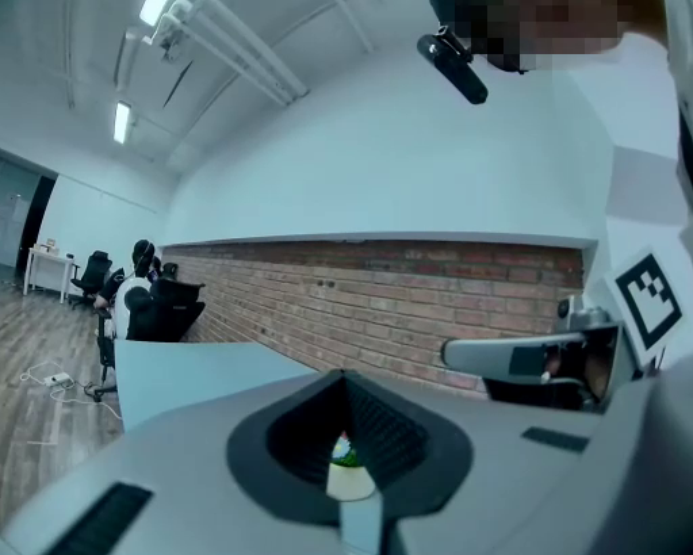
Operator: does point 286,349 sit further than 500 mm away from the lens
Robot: yes
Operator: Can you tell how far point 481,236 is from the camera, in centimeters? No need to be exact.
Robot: About 62 cm from the camera.
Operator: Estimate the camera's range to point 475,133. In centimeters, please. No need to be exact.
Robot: 64 cm.
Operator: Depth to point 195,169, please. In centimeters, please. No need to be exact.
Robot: Roughly 276 cm from the viewpoint.
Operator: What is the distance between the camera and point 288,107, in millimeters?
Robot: 1470 mm.
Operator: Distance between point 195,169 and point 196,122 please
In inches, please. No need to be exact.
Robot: Looks like 37 in.
